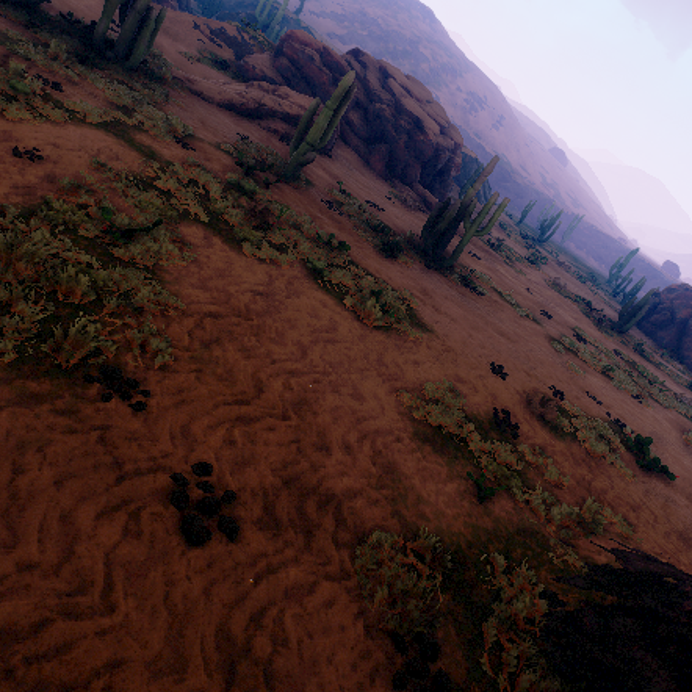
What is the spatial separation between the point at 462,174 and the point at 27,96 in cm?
3708

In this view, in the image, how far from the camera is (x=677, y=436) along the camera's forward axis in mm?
15233

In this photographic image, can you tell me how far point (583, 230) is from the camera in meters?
72.1

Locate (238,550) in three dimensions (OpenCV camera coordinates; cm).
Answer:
(-87, 169, 446)

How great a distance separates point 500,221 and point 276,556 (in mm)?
41998

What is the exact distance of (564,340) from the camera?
1759cm

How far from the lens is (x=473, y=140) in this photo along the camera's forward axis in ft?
225

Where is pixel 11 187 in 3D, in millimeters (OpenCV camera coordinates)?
(-4432, -2165, 7129)

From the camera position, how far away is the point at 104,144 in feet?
31.3

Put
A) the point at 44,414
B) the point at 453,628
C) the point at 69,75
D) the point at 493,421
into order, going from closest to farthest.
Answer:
the point at 44,414 < the point at 453,628 < the point at 493,421 < the point at 69,75

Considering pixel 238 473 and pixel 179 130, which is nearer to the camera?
pixel 238 473

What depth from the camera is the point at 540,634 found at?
526 cm

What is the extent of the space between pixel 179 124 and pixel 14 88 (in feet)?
11.9

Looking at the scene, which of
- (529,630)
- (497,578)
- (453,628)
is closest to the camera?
(453,628)

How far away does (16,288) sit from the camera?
5553mm

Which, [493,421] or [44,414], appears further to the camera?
[493,421]

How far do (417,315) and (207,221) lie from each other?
4.92 meters

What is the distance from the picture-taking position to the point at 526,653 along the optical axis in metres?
4.88

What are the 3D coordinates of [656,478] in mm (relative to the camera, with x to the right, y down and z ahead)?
(7230, 3054, 11126)

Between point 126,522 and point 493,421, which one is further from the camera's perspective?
point 493,421

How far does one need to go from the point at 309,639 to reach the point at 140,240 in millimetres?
5776

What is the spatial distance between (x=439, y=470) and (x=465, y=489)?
0.45 metres

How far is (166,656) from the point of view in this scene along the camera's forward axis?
142 inches
